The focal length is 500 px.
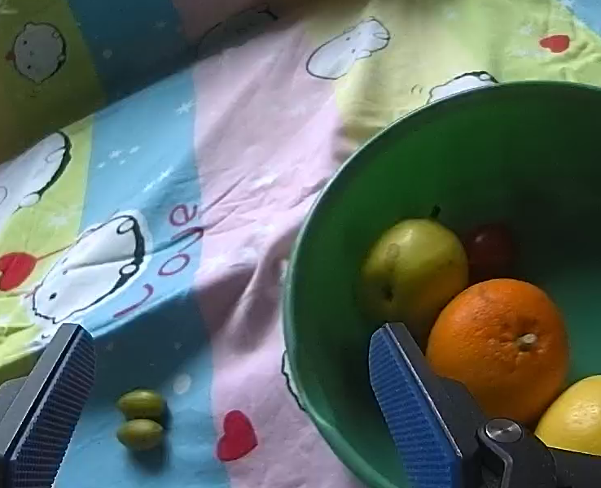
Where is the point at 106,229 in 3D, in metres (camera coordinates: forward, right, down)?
(0.359, -0.146, -0.009)

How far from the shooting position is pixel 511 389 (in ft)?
0.568

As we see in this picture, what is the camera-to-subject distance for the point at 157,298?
28.0 cm

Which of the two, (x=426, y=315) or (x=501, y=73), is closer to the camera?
(x=426, y=315)

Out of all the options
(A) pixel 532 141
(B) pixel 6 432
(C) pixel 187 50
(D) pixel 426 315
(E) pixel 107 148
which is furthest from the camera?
(C) pixel 187 50

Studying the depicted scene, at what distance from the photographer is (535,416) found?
0.175 meters

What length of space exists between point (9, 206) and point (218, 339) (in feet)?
1.024

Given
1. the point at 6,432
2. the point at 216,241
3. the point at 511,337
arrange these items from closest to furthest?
the point at 6,432 → the point at 511,337 → the point at 216,241

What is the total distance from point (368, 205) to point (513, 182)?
87 mm

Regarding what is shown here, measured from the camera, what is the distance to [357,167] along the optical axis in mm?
229

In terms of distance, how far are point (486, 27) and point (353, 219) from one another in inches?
9.85

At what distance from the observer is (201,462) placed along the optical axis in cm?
23.9

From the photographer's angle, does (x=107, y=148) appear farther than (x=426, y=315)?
Yes

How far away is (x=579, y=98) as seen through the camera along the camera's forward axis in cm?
20.9

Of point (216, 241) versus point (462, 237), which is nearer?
point (462, 237)

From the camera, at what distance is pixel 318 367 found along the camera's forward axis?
191mm

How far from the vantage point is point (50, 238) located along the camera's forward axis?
39.1 cm

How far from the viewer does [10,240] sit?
15.34 inches

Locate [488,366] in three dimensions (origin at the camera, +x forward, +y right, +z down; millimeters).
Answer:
(176, 71, 46)

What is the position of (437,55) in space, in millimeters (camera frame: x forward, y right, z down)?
(367, 112, -145)

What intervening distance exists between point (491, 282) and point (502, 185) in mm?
83

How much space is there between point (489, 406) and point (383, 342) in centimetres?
9.5

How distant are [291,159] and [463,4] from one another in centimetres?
22.6
